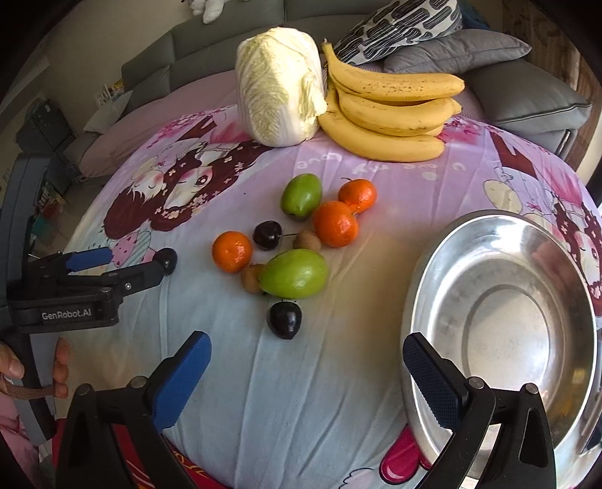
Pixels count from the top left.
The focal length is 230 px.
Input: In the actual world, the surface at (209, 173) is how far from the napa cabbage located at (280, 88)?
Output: about 161 millimetres
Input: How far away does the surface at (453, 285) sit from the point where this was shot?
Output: about 163 millimetres
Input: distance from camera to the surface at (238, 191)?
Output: about 260 millimetres
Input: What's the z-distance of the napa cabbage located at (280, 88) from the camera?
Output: about 192 millimetres
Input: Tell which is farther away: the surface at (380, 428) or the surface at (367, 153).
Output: the surface at (367, 153)
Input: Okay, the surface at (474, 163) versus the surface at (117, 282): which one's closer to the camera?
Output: the surface at (117, 282)
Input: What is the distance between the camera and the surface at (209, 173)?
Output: about 293 millimetres
